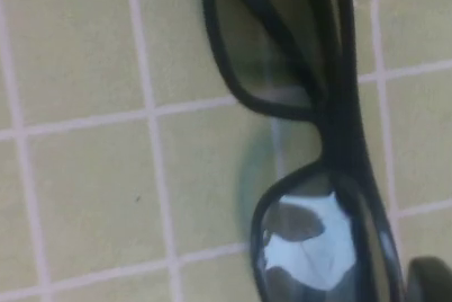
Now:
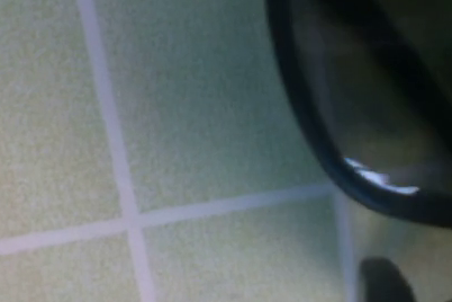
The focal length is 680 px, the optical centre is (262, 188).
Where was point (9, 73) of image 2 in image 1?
[84, 19]
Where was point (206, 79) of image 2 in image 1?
[197, 30]
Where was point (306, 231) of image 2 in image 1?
[254, 125]
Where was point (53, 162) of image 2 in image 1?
[107, 73]
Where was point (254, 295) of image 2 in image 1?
[222, 163]
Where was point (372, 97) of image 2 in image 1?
[293, 45]
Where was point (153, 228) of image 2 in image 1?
[163, 117]
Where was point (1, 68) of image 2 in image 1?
[80, 16]
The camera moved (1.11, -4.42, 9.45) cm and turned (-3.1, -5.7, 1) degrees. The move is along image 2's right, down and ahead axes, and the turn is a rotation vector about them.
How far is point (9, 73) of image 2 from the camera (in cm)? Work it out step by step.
In image 1: (84, 19)
Lens distortion: small
Corrected for the turn = (84, 19) rotated by (3.1, 5.7, -1) degrees = (149, -14)
Shift in x = 149 - 9 = 140 px
Pixels from centre = 149 - 262 = -113 px
Depth = (focal length * move right - pixels from centre * move ahead) / shift = (680 * 1.11 - (-113) * 9.45) / 140 = (754.8 - (-1067.85)) / 140 = 1822.65 / 140 = 13.0 cm
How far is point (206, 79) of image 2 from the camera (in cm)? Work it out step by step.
In image 1: (197, 30)
Lens distortion: small
Corrected for the turn = (197, 30) rotated by (3.1, 5.7, -1) degrees = (261, -8)
Shift in y = -8 - 79 = -87 px
Pixels from centre = -8 - 188 = -196 px
Depth = (focal length * move down - pixels from centre * move ahead) / shift = (680 * (-4.42) - (-196) * 9.45) / (-87) = (-3005.6 - (-1852.2)) / (-87) = -1153.4 / (-87) = 13.3 cm
